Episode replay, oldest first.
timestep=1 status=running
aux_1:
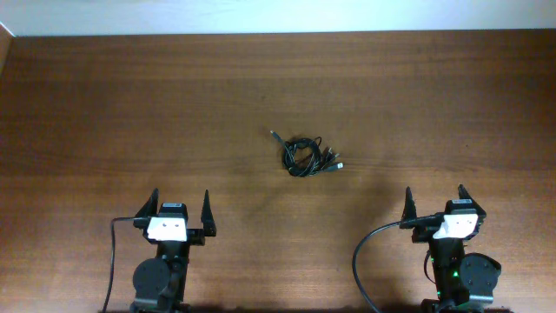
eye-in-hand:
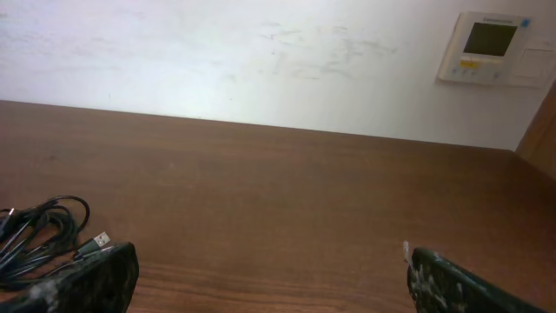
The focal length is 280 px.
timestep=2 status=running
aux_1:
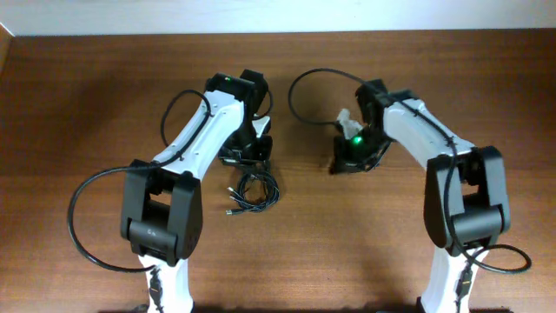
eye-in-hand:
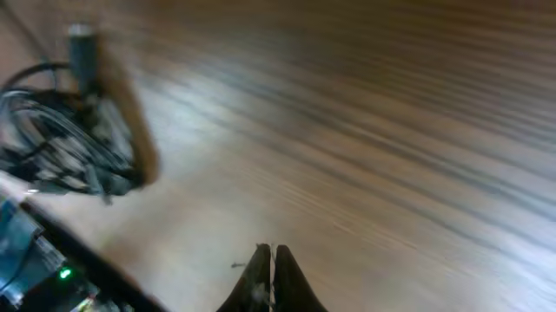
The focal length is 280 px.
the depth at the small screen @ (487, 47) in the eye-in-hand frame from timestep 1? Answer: 21.3 in
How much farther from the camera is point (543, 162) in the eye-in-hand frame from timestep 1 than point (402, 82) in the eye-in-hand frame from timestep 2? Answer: 19.4 in
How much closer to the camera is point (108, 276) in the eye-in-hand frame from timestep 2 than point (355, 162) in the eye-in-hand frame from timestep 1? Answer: 5.0 in
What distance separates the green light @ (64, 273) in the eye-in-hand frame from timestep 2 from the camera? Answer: 15.9 in
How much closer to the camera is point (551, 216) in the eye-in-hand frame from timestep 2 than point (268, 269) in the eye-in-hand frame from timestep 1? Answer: 8.6 in
